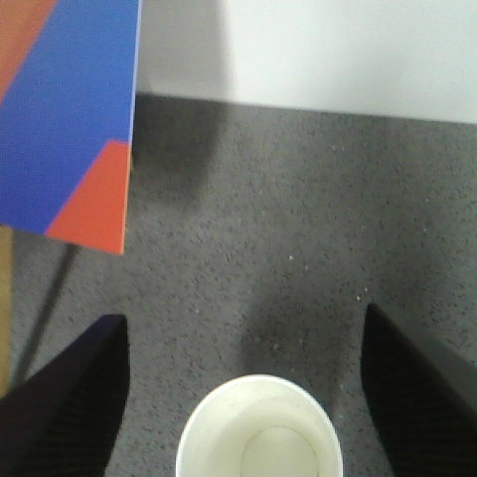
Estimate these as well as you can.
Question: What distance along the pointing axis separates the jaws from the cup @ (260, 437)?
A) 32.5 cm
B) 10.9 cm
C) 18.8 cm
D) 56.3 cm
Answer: C) 18.8 cm

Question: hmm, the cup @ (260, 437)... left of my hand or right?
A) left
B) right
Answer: B) right

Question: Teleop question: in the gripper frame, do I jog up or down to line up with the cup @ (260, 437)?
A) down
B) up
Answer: A) down

